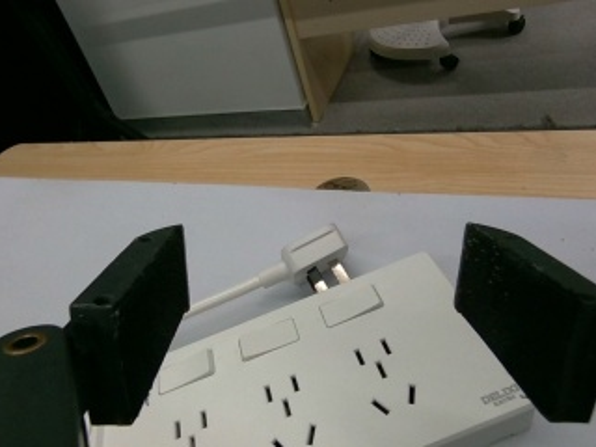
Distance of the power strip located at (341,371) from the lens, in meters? Estimated at 0.179 meters.
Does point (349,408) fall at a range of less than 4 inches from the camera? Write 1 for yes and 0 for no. 0
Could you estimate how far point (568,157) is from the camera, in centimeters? Roughly 29.5 centimeters from the viewpoint.
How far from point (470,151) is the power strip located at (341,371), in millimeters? The distance is about 226 millimeters.
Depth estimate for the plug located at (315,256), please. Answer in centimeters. Roughly 22.2 centimeters from the viewpoint.
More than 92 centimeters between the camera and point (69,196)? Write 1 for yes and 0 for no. 0
